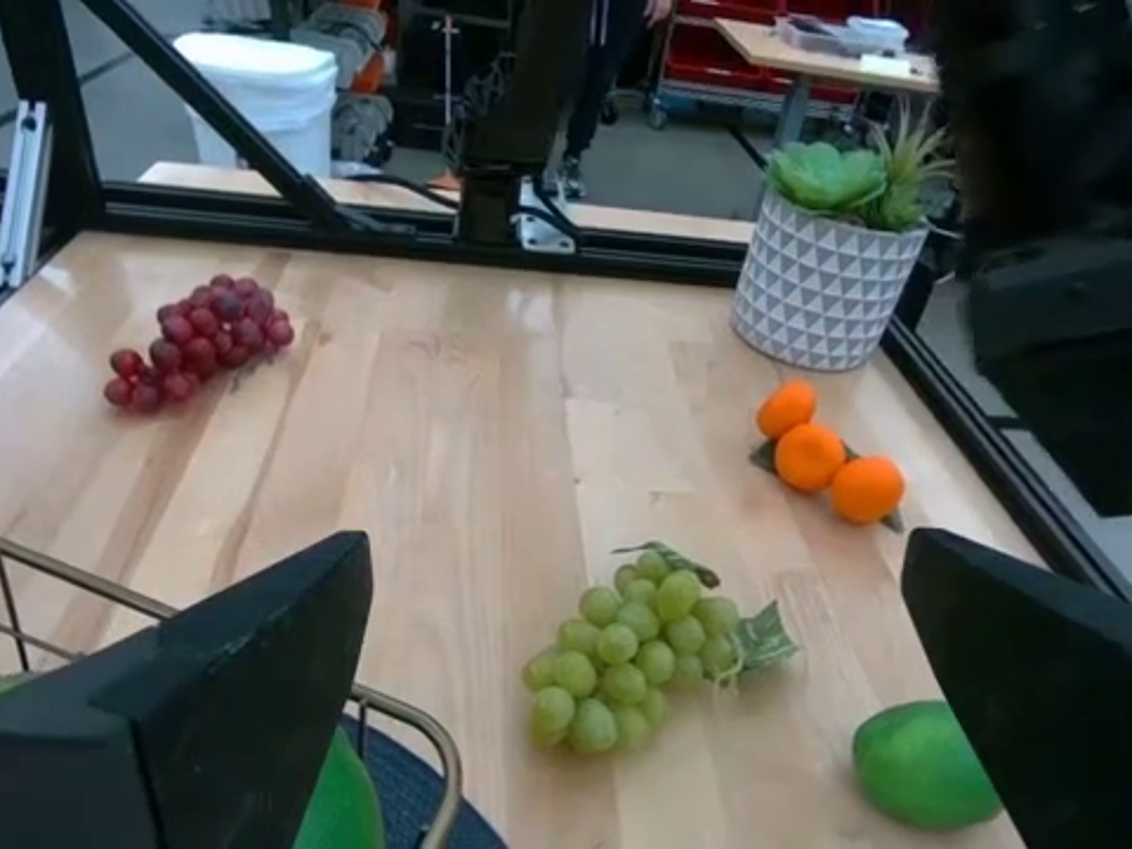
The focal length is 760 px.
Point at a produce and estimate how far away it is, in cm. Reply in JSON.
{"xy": [225, 326], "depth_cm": 51.5}
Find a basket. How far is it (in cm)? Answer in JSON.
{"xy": [383, 708], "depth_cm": 20.8}
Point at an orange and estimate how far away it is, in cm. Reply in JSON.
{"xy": [807, 449], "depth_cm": 49.3}
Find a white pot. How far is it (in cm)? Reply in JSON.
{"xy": [824, 279], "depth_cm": 59.2}
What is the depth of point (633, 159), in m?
3.70
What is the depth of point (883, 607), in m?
0.43
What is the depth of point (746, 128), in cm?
419.4
